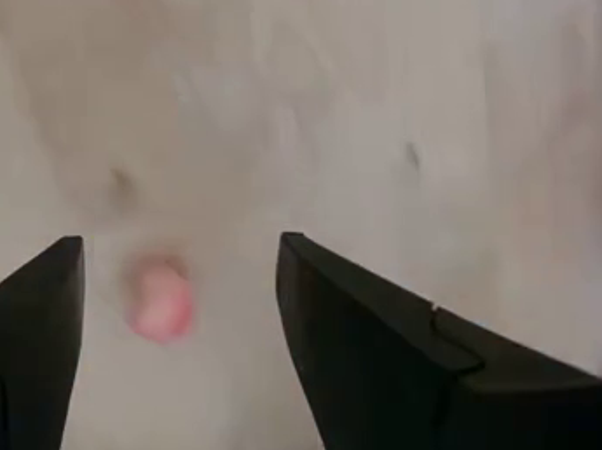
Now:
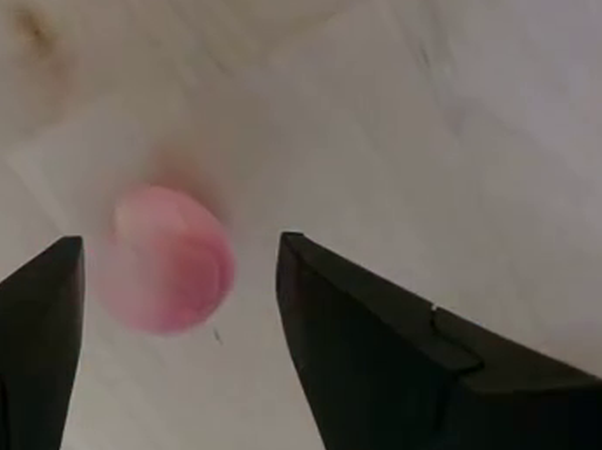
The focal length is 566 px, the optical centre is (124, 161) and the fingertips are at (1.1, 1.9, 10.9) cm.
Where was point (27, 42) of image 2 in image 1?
[115, 183]
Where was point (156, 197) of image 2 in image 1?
[166, 271]
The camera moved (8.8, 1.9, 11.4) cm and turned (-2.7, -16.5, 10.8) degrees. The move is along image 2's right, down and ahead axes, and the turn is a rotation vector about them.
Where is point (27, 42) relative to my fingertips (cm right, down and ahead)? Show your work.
Same point in image 1: (115, 183)
Lens distortion: small
Without the rotation = (115, 183) rotated by (2.7, 16.5, -10.8) degrees = (283, 142)
Parallax in x = 283 - 27 = 256 px
Pixels from centre = 283 - 124 = 159 px
Depth = (focal length * move right - pixels from centre * move ahead) / parallax = (566 * 8.8 - 159 * 11.4) / 256 = (4980.8 - 1812.6) / 256 = 3168.2 / 256 = 12.4 cm
Right of the camera = (x - centre x) * depth / focal length = (27 - 124) * 12.4 / 566 = -2.1 cm
Down from the camera = (y - centre y) * depth / focal length = (42 - 161) * 12.4 / 566 = -2.6 cm
Offset = (right, down, depth) - fingertips = (-2.1, -2.6, 12.4) - (1.1, 1.9, 10.9) = (-3.2, -4.5, 1.5) cm
Between the fingers? no
